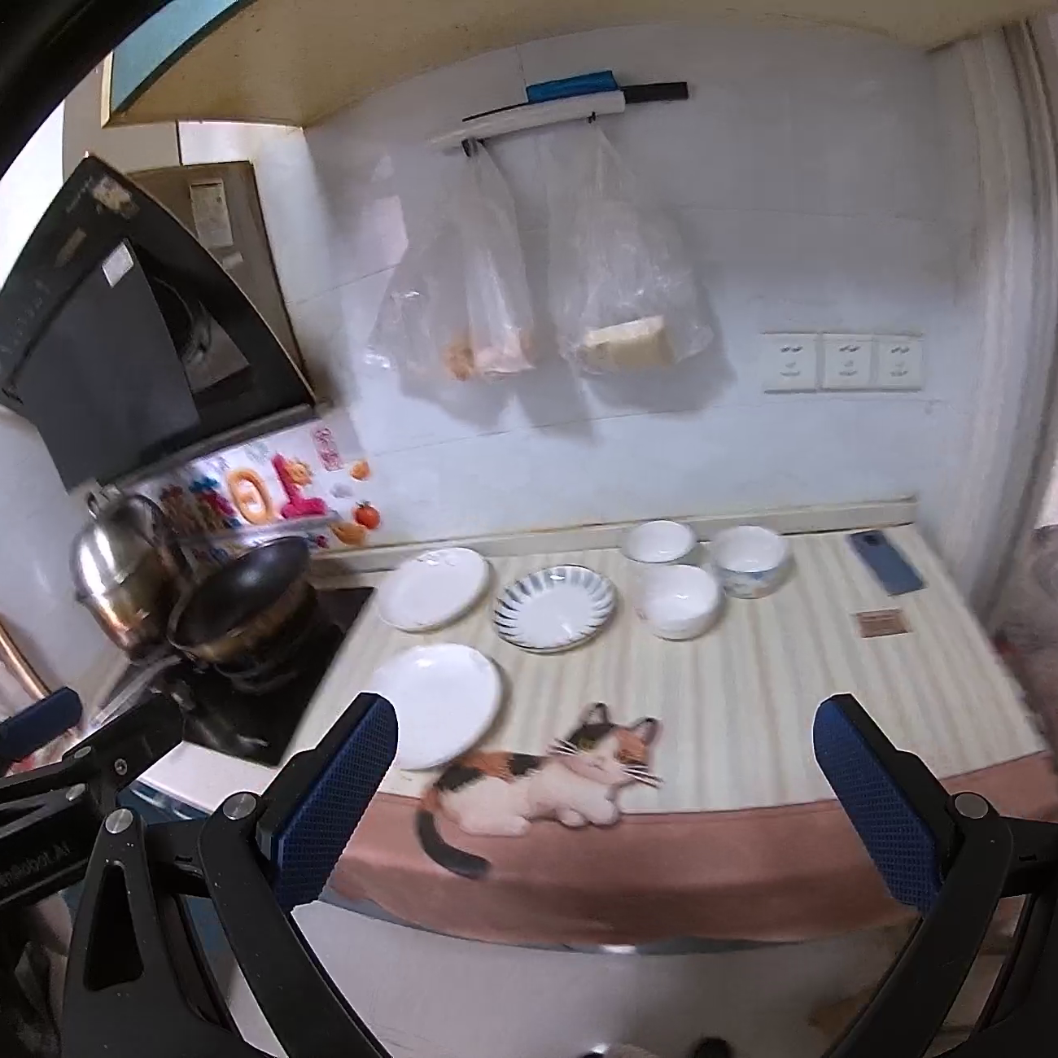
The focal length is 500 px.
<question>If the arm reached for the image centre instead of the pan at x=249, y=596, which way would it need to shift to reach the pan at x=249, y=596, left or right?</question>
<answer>left</answer>
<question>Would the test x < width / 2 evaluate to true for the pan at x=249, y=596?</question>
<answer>yes</answer>
